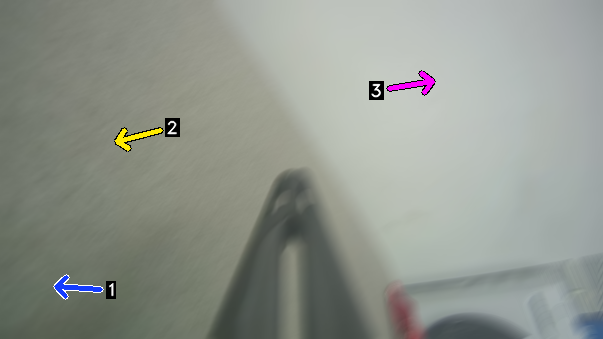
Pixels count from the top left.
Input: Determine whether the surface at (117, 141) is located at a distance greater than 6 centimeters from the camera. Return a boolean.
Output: true
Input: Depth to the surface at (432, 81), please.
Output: ~57.8 centimeters
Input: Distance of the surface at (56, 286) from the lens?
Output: ~10.3 centimeters
